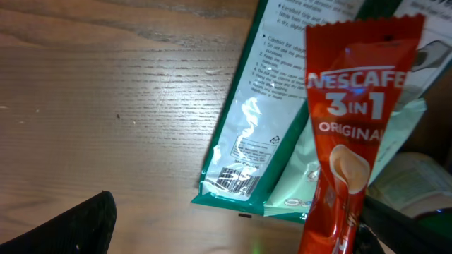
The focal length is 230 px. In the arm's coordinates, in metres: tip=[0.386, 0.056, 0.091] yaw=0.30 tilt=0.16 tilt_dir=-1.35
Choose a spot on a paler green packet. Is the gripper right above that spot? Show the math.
Paler green packet: at (300, 173)
Where the gripper would land: (226, 102)
Gap right in the picture ≈ 0.058 m
Gap up in the picture ≈ -0.046 m
Picture right, in the arm's axes = (cos(yaw), sin(yaw)) = (cos(0.30), sin(0.30)) = (0.955, 0.296)
Picture up, in the arm's axes = (-sin(yaw), cos(yaw)) = (-0.296, 0.955)
Move = gap right × picture right + gap up × picture up = 0.058 × (0.955, 0.296) + (-0.046) × (-0.296, 0.955) = (0.069, -0.027) m
New position = tip + move = (0.386, 0.056) + (0.069, -0.027) = (0.455, 0.029) m
Distance to move = √(0.069² + (-0.027)²) = 0.074 m
Lined up (within 0.02 m)? 0.074 ≥ 0.02, so no
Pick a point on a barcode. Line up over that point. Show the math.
Barcode: at (236, 178)
Where the gripper would land: (226, 102)
Gap right in the picture ≈ 0.010 m
Gap up in the picture ≈ -0.079 m
Picture right, in the arm's axes = (cos(yaw), sin(yaw)) = (cos(0.30), sin(0.30)) = (0.955, 0.296)
Picture up, in the arm's axes = (-sin(yaw), cos(yaw)) = (-0.296, 0.955)
Move = gap right × picture right + gap up × picture up = 0.010 × (0.955, 0.296) + (-0.079) × (-0.296, 0.955) = (0.033, -0.072) m
New position = tip + move = (0.386, 0.056) + (0.033, -0.072) = (0.419, -0.016) m
Distance to move = √(0.033² + (-0.072)²) = 0.079 m
Lined up before the move (within 0.02 m)? 0.079 ≥ 0.02, so no
